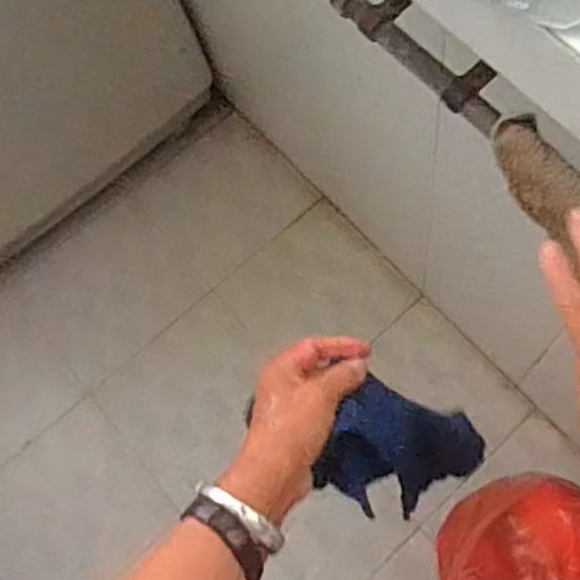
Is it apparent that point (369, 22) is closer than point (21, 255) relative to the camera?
Yes

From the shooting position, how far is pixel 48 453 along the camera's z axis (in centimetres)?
128.9

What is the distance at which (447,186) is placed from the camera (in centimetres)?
116.4

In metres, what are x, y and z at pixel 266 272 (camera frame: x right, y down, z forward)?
(-0.037, -0.037, 1.328)

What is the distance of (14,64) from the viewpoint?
1.197 meters

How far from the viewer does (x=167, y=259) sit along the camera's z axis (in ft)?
4.393

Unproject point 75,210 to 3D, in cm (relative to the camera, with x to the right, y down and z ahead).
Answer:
(-38.7, -15.2, 135.4)

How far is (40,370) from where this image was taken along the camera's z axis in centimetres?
133.5

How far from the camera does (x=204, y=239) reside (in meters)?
1.347

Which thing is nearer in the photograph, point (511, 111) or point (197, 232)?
point (511, 111)

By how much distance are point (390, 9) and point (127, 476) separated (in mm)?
1007

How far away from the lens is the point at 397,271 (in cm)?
125.4

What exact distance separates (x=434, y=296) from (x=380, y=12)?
0.755 meters

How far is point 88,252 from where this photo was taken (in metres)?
1.330

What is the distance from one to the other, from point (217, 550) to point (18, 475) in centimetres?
96.5

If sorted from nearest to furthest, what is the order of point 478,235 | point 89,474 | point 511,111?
point 511,111
point 478,235
point 89,474

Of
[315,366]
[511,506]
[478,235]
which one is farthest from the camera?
[478,235]

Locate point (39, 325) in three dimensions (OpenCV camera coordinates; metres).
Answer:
(-0.435, 0.056, 1.332)

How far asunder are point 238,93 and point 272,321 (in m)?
0.426

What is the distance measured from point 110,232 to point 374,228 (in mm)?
483

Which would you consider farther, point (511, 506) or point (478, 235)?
point (478, 235)

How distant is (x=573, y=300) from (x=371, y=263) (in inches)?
33.49

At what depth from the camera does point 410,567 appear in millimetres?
1141
